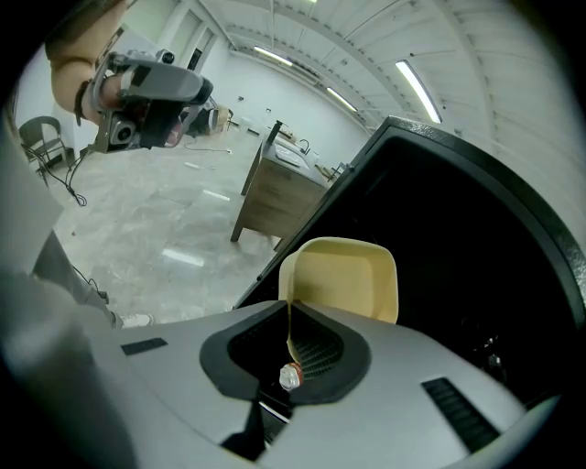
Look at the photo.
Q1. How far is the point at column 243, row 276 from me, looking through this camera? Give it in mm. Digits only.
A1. 984

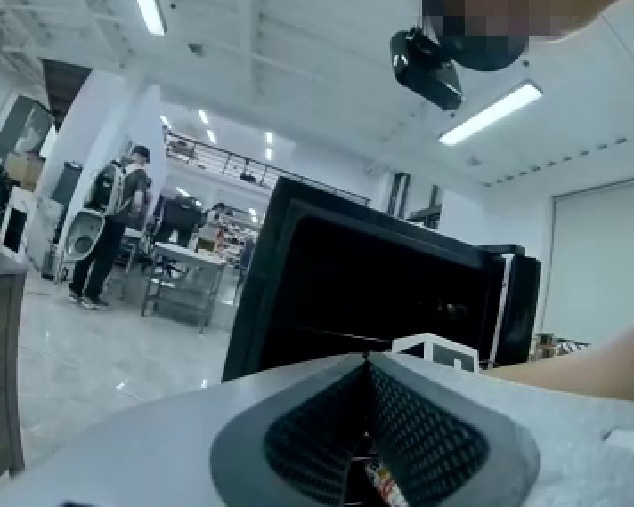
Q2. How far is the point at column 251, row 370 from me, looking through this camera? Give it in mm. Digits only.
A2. 284

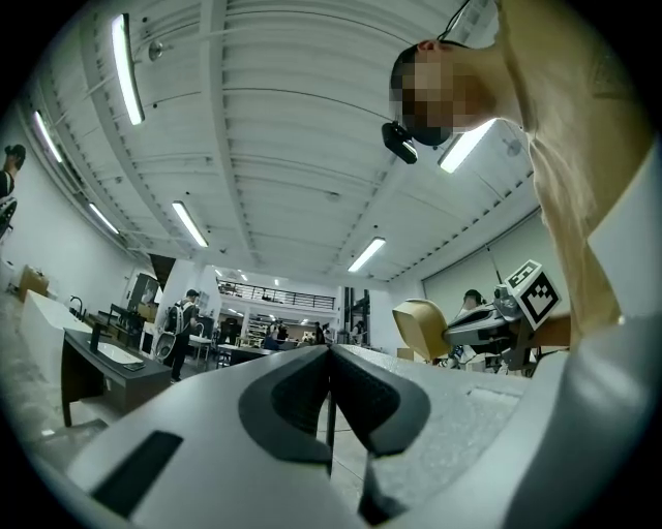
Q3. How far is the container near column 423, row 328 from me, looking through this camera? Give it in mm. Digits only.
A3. 243

